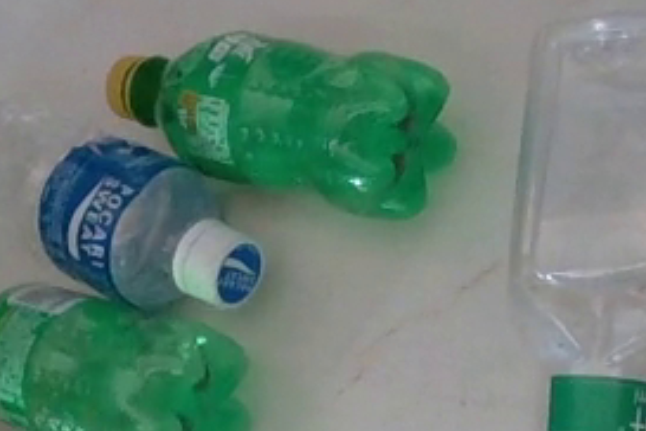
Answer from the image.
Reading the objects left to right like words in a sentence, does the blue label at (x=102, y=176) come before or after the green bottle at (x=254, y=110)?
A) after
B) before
B)
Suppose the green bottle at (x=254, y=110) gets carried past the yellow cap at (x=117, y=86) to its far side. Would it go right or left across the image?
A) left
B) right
A)
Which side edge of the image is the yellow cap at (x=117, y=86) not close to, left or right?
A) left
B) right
B)
